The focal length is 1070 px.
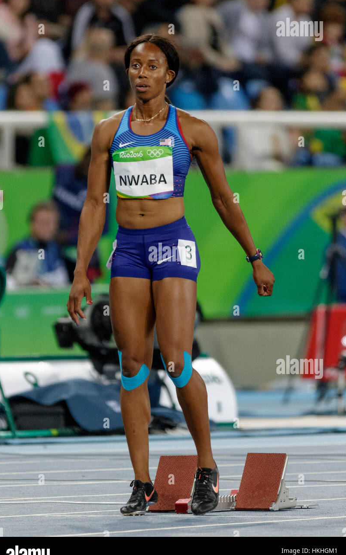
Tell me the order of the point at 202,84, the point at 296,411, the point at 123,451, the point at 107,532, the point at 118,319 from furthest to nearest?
the point at 202,84, the point at 296,411, the point at 123,451, the point at 118,319, the point at 107,532

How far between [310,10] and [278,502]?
1275 cm

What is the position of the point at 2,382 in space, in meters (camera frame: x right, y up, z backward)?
(-1.49, -0.91, -9.31)

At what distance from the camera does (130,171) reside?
5346 millimetres

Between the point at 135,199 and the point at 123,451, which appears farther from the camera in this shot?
the point at 123,451

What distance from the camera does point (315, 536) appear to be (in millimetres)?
4218

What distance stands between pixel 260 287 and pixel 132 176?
84 cm

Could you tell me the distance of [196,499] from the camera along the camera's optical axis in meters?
5.21

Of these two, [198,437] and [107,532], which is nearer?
[107,532]

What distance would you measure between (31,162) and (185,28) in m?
4.26

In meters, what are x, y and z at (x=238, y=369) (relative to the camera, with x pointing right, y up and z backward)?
(0.77, -1.09, -12.64)

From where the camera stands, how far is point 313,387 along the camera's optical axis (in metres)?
13.3

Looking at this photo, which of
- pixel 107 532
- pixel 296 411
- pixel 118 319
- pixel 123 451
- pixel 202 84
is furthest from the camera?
pixel 202 84

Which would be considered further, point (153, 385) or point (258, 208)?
point (258, 208)

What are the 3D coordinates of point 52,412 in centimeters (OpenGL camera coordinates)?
(-104, -116, -921)

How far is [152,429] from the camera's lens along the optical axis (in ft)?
30.5

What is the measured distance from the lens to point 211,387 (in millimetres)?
9565

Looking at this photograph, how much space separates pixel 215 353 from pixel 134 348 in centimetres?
727

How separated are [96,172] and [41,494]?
1835mm

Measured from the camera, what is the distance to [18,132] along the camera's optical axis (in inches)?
483

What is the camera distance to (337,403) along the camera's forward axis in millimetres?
11099

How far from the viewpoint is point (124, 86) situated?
44.6 ft
